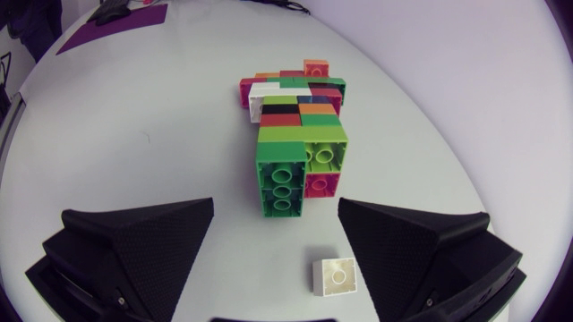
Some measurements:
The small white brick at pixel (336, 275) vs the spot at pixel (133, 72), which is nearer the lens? the small white brick at pixel (336, 275)
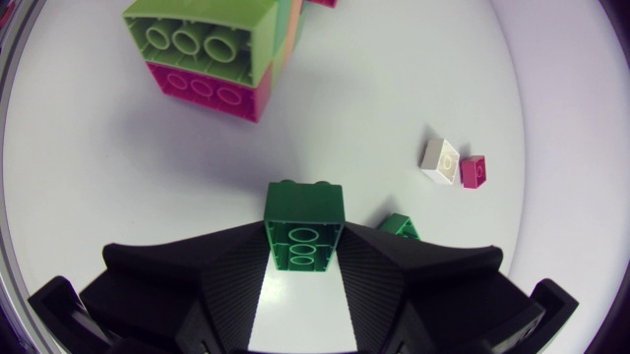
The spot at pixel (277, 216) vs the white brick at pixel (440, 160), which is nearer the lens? the spot at pixel (277, 216)
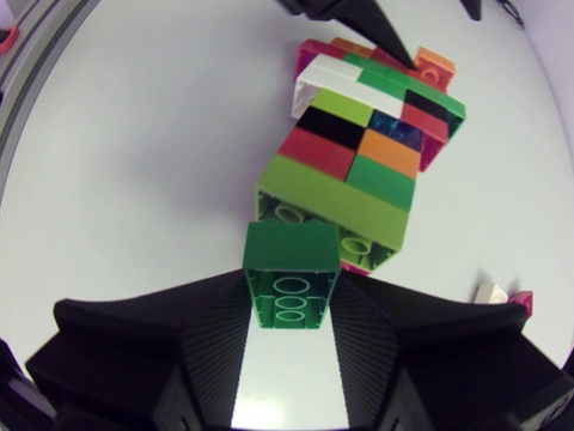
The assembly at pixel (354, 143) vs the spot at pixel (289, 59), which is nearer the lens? the assembly at pixel (354, 143)
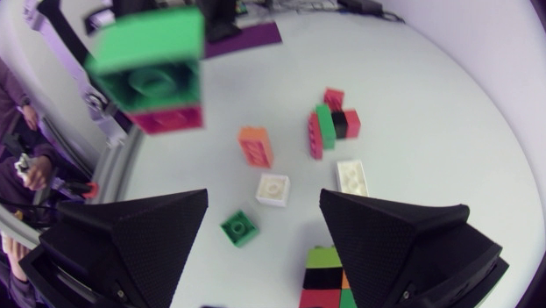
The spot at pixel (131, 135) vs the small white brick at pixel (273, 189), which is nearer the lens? the small white brick at pixel (273, 189)
